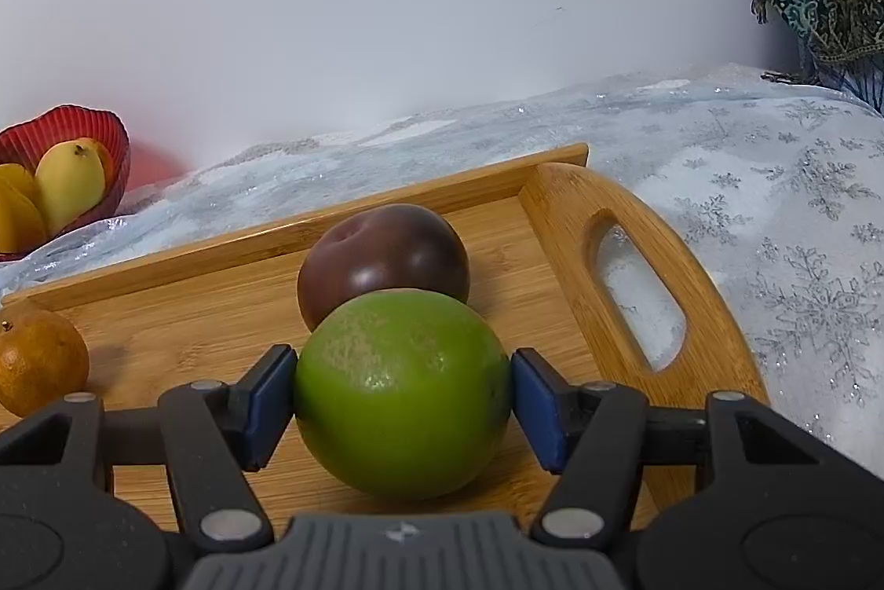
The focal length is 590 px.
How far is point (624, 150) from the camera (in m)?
0.350
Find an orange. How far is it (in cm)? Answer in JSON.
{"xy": [37, 360], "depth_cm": 21.3}
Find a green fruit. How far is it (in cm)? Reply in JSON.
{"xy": [403, 394], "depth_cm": 11.4}
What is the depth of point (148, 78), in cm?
62.3
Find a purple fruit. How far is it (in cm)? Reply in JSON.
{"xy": [383, 260], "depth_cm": 19.9}
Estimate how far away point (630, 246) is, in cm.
24.3
